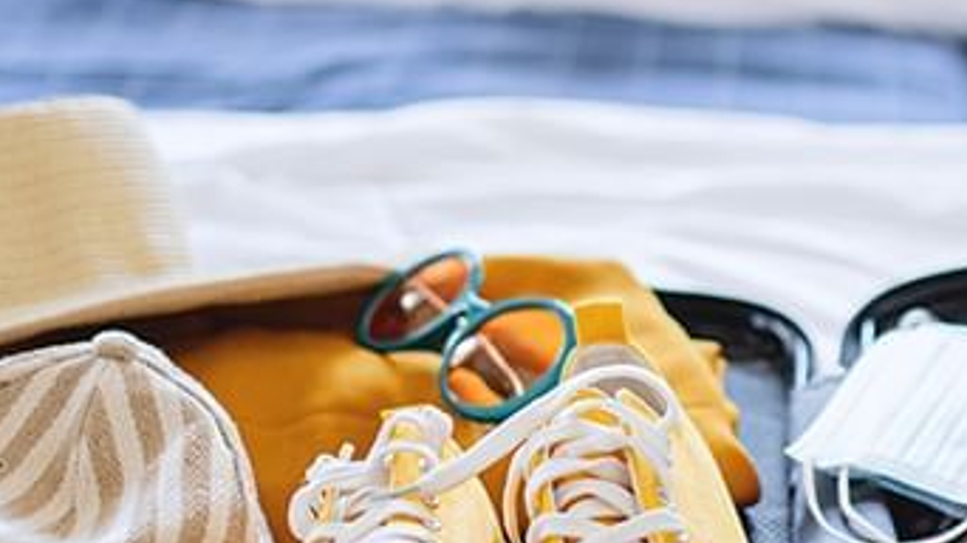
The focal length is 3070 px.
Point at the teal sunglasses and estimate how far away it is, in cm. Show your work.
Position in the image: (470, 335)
Endpoints: (374, 292), (561, 377)
Apparent size = √((561 − 374)² + (377 − 292)²) = 205 px
True size ≈ 8.9 cm
Depth = focal length × true size / apparent size = 3070 × 8.9 / 205 = 133.3 cm
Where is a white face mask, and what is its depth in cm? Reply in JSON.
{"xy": [951, 425], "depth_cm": 127.7}
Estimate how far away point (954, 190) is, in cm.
160.8
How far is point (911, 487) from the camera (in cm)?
124.7
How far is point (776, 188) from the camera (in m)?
1.615
